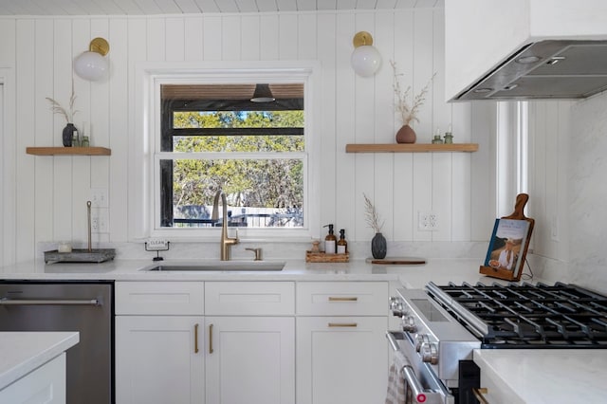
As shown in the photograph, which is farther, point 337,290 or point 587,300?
point 337,290

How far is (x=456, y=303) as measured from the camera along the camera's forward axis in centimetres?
142

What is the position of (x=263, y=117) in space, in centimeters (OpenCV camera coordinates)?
(-26, -55, 299)

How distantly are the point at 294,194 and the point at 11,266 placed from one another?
5.63 ft

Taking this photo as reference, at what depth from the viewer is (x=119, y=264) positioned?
2.72 meters

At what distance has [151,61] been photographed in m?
2.91

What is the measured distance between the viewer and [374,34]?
2.86 metres

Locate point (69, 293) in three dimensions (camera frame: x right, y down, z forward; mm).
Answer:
(-1198, 469, 2350)

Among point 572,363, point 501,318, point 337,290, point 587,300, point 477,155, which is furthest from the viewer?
point 477,155

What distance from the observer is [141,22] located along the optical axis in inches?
115

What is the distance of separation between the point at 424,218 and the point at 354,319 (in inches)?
34.1

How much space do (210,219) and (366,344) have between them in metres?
1.31

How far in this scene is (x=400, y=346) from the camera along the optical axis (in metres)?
1.63

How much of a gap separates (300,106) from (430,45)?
89 centimetres

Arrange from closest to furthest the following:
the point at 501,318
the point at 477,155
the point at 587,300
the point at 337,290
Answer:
the point at 501,318
the point at 587,300
the point at 337,290
the point at 477,155

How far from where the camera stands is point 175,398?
7.76 ft

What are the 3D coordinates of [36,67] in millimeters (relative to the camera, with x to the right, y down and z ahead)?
(-1707, -858, 2932)

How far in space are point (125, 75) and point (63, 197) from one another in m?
0.88

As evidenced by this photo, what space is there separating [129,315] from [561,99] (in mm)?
2215

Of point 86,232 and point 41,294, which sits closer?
point 41,294

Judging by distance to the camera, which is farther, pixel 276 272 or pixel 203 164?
pixel 203 164

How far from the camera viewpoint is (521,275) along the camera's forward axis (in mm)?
2064

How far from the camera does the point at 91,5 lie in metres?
2.77
